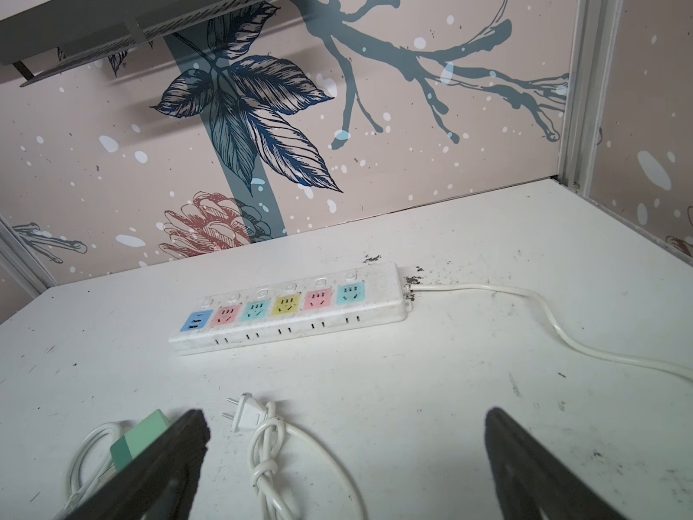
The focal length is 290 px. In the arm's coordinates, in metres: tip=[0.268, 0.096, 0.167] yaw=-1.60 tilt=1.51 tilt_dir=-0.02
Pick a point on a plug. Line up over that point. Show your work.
Plug: pixel (252, 412)
Where the gripper would land: below the image
Gap right in the image ≈ -0.116 m
Gap up in the image ≈ 0.107 m
Image right, in the arm's axes = (cos(yaw), sin(yaw)) = (cos(-1.60), sin(-1.60)) = (-0.029, -1.000)
Image up, in the arm's axes = (-sin(yaw), cos(yaw)) = (1.000, -0.029)
Move = gap right · image right + gap up · image up = -0.116 · (-0.029, -1.000) + 0.107 · (1.000, -0.029) = (0.110, 0.113) m
Goal = tip + move = (0.268, 0.096) + (0.110, 0.113) = (0.378, 0.209) m
Distance to move = √(0.110² + 0.113²) = 0.158 m
Lined up already (within 0.02 m)? 0.158 ≥ 0.02, so no
